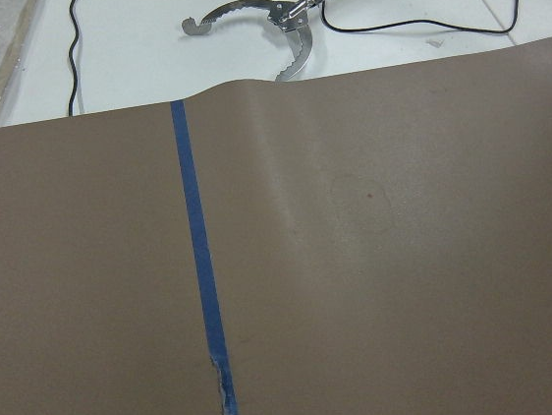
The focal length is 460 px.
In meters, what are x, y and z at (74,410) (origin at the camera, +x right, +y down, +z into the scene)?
(-0.110, 0.110, 0.251)

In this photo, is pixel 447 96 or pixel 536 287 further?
pixel 447 96

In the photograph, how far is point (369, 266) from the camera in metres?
0.294

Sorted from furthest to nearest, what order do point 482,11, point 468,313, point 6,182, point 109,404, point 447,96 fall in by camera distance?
point 482,11 > point 447,96 > point 6,182 > point 468,313 > point 109,404

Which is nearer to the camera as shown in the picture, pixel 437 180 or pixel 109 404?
pixel 109 404

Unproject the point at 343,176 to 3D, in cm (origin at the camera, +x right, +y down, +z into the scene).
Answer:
(4.8, -2.2, 32.8)

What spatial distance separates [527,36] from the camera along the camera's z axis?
0.565 meters

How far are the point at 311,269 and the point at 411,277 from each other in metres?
0.063

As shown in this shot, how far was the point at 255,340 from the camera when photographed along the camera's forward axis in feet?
0.887

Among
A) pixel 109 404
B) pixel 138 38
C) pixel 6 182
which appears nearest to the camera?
pixel 109 404

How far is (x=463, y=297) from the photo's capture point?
0.285 meters

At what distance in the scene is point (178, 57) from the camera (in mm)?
532

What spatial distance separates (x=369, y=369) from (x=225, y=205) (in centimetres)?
13.9

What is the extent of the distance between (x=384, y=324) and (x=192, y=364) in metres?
0.116

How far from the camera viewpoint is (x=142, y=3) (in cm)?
57.6

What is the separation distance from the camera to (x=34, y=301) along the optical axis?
0.280m

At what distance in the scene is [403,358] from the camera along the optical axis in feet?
0.875

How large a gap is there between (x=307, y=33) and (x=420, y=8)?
0.171 meters

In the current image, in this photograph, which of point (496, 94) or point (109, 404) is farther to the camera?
point (496, 94)

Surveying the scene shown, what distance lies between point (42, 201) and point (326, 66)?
0.349m

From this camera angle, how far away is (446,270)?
29.4cm

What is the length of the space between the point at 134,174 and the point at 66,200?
48 millimetres

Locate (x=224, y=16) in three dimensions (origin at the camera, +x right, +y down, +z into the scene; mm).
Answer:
(-64, -237, 564)
